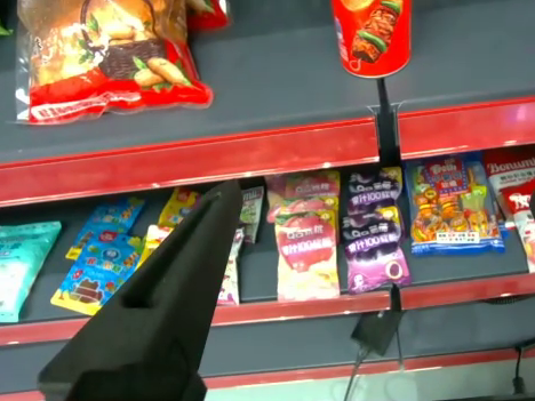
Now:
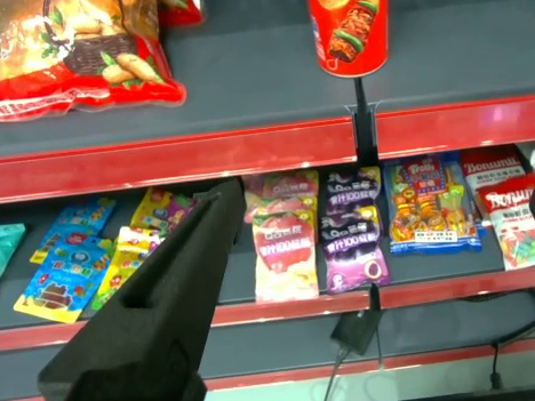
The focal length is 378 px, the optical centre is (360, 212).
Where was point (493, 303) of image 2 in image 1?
[516, 306]
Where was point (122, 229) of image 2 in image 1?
[151, 227]
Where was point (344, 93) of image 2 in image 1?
[367, 93]
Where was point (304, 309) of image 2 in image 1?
[325, 308]
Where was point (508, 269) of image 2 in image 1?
[532, 271]
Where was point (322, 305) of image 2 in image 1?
[343, 305]
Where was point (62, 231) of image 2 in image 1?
[95, 229]
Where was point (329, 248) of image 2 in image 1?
[350, 248]
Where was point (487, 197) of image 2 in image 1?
[511, 197]
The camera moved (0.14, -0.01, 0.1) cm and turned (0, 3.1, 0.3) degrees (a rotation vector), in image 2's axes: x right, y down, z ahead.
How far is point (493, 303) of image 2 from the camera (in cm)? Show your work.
Match in image 1: (516, 306)
Lens distortion: small
With the camera's turn undone = (516, 306) rotated by (0, -3.1, -0.3) degrees = (493, 303)
Parallax in x = 493 - 493 = 0 px, too small to triangulate
Depth ≈ 102.5 cm
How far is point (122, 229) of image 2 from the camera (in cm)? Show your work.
Match in image 1: (151, 227)
Lens distortion: small
With the camera's turn undone = (151, 227) rotated by (0, -3.1, -0.3) degrees = (124, 229)
Parallax in x = 124 - 122 = 2 px, too small to triangulate
Depth ≈ 72.6 cm
